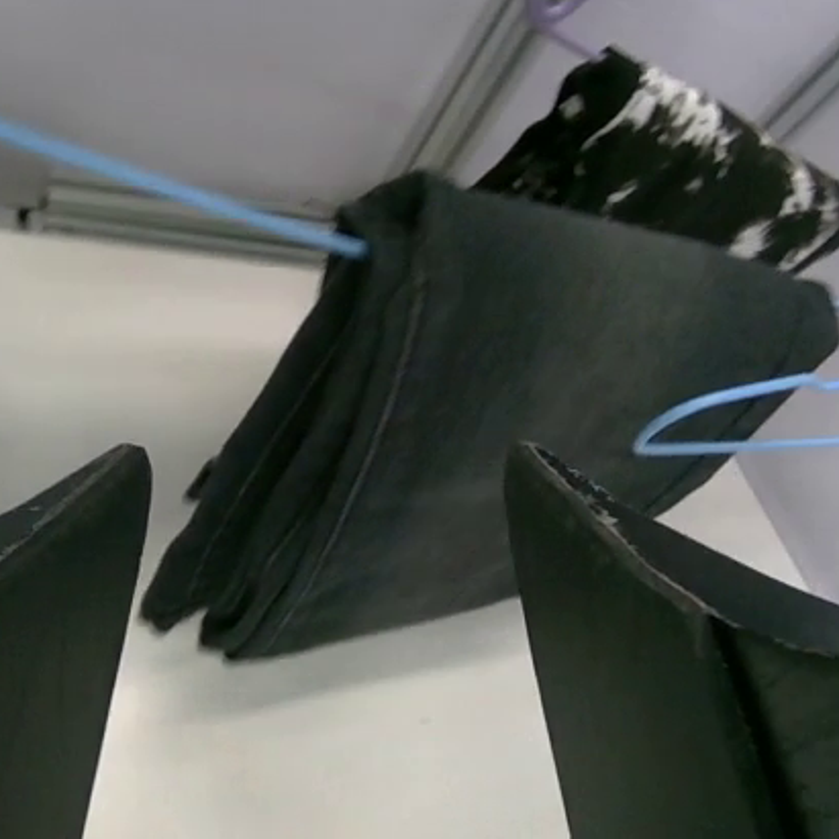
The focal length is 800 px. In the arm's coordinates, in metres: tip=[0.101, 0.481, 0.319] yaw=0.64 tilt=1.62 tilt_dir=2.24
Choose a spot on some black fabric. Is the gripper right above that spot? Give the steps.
Black fabric: at (633, 145)
Where the gripper would land: (26, 827)
Gap right in the image ≈ 0.148 m
Gap up in the image ≈ 0.220 m
Image right, in the arm's axes = (cos(yaw), sin(yaw)) = (cos(0.64), sin(0.64)) = (0.802, 0.597)
Image up, in the arm's axes = (-sin(yaw), cos(yaw)) = (-0.597, 0.802)
Move = gap right × image right + gap up × image up = 0.148 × (0.802, 0.597) + 0.220 × (-0.597, 0.802) = (-0.013, 0.265) m
New position = tip + move = (0.101, 0.481) + (-0.013, 0.265) = (0.088, 0.746) m
Distance to move = √((-0.013)² + 0.265²) = 0.265 m
Lined up (within 0.02 m)? 0.265 ≥ 0.02, so no
